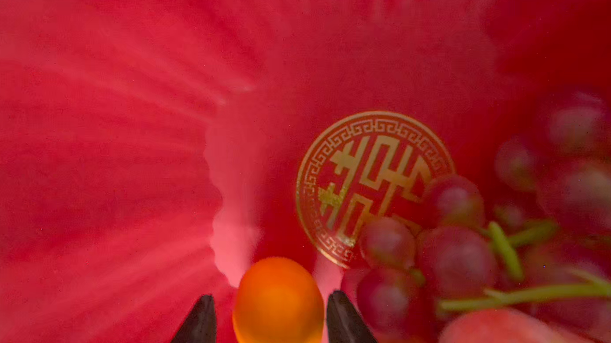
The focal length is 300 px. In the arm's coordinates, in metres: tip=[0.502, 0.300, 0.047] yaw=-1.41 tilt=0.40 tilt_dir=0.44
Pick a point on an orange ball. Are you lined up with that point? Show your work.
Orange ball: pixel (278, 311)
Going straight down, the gripper lands at: (268, 308)
Offset right in the picture ≈ 0.003 m
Offset up in the picture ≈ 0.001 m
Picture right, in the arm's axes = (cos(yaw), sin(yaw)) = (cos(-1.41), sin(-1.41)) = (0.160, -0.987)
Picture up, in the arm's axes = (-sin(yaw), cos(yaw)) = (0.987, 0.160)
Move = offset right × picture right + offset up × picture up = 0.003 × (0.160, -0.987) + 0.001 × (0.987, 0.160) = (0.001, -0.003) m
Goal = tip + move = (0.502, 0.300) + (0.001, -0.003) = (0.503, 0.297) m
Distance to move = √(0.001² + (-0.003)²) = 0.003 m
Lined up (within 0.02 m)? 0.003 < 0.02, so yes
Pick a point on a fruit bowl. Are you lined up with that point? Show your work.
Fruit bowl: pixel (207, 73)
Going straight down, the gripper lands at: (268, 308)
Offset right in the picture ≈ -0.024 m
Offset up in the picture ≈ 0.071 m
Picture right, in the arm's axes = (cos(yaw), sin(yaw)) = (cos(-1.41), sin(-1.41)) = (0.160, -0.987)
Picture up, in the arm's axes = (-sin(yaw), cos(yaw)) = (0.987, 0.160)
Move = offset right × picture right + offset up × picture up = -0.024 × (0.160, -0.987) + 0.071 × (0.987, 0.160) = (0.066, 0.035) m
Goal = tip + move = (0.502, 0.300) + (0.066, 0.035) = (0.568, 0.335) m
Distance to move = √(0.066² + 0.035²) = 0.075 m
Lined up (within 0.02 m)? 0.075 ≥ 0.02, so no
